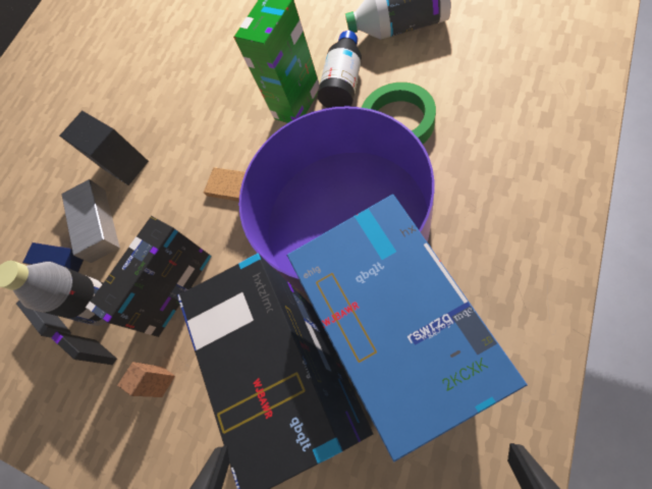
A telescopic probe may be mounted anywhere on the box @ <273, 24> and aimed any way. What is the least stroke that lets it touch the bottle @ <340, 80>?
0.9cm
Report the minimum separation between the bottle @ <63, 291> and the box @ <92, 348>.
1.9cm
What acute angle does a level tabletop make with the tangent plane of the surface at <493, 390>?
0°
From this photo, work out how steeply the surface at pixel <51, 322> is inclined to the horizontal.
89°
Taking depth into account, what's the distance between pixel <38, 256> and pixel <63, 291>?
16.4cm
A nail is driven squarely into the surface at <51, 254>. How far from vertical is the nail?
0°
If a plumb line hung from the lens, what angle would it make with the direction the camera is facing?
25°
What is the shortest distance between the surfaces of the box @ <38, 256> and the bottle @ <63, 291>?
4.0cm
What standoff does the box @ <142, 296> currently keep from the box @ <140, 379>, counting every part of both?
4.0cm
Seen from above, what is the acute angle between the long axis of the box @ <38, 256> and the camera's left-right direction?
13°
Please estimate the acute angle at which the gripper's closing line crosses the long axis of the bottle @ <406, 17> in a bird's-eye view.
8°
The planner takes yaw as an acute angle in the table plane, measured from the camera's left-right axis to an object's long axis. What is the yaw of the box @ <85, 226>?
65°
